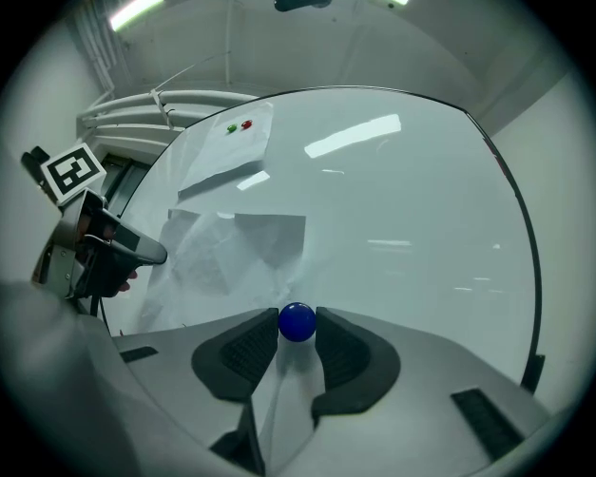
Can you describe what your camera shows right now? A fisheye view shows a gripper with dark fingers at a round blue object in front of a glossy white board with paper on it, while another gripper with a black-and-white marker is at the left.
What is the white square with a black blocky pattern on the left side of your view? It is a fiducial marker, like an ArUco tag.
Are the camera and point (333,243) less than 54 mm apart? Yes or no? No.
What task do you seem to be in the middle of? Handling magnets on a whiteboard
So how far away from us is point (374,164) in this picture? Report lengths in mm. 157 mm.
